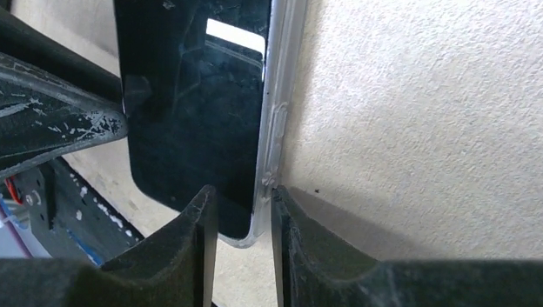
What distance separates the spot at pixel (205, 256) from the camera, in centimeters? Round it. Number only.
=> 10
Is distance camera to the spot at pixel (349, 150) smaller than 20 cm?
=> Yes
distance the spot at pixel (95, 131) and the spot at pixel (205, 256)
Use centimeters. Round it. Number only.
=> 7
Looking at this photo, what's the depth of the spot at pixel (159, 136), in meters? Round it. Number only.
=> 0.16
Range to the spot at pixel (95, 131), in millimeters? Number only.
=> 141
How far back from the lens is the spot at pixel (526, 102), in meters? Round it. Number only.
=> 0.10
